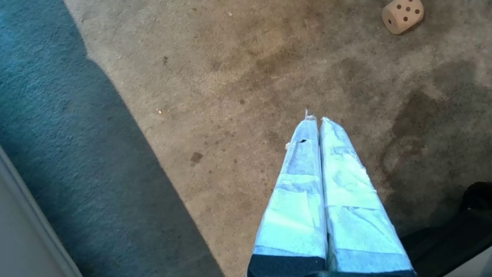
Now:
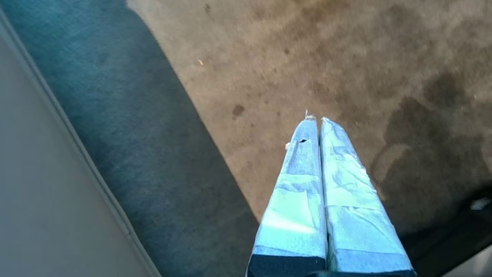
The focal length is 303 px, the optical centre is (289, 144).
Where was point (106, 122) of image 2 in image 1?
[68, 167]
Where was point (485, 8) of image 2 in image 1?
[434, 61]
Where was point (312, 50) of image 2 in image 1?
[267, 101]
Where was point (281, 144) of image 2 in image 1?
[238, 190]
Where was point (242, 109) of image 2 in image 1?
[200, 156]
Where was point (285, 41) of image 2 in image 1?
[240, 91]
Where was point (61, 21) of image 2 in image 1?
[22, 70]
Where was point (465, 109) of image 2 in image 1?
[416, 158]
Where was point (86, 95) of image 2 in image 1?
[48, 141]
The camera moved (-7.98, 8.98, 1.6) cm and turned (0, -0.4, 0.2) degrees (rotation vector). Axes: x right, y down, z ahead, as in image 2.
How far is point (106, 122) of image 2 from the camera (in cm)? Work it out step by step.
Same point in image 1: (68, 167)
Lens distortion: small
With the camera's turn undone = (68, 167) rotated by (0, 0.4, -0.2) degrees = (71, 168)
Shift in y = 168 - 122 = 46 px
Pixels from centre = 168 - 144 = 24 px
Depth = (focal length * move down - pixels from centre * move ahead) / shift = (303 * 8.98 - 24 * 1.6) / 46 = (2720.94 - 38.4) / 46 = 2682.54 / 46 = 58.3 cm
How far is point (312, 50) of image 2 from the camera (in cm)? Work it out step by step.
Same point in image 1: (267, 101)
Lens distortion: small
With the camera's turn undone = (267, 101) rotated by (0, 0.4, -0.2) degrees = (269, 101)
Shift in y = 101 - 50 = 51 px
Pixels from centre = 101 - 144 = -43 px
Depth = (focal length * move down - pixels from centre * move ahead) / shift = (303 * 8.98 - (-43) * 1.6) / 51 = (2720.94 - (-68.8)) / 51 = 2789.74 / 51 = 54.7 cm
